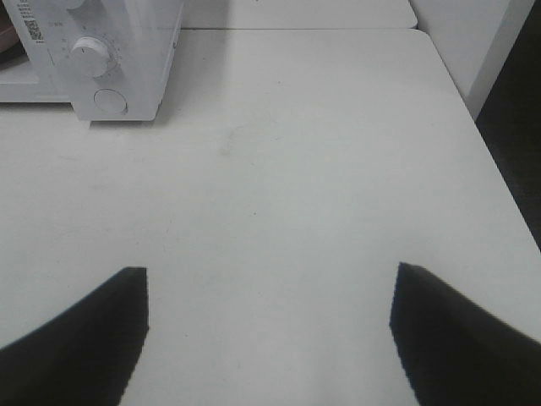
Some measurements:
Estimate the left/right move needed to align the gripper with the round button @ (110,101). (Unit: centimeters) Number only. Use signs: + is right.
-17.6
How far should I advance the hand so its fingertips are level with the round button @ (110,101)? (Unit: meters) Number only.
0.394
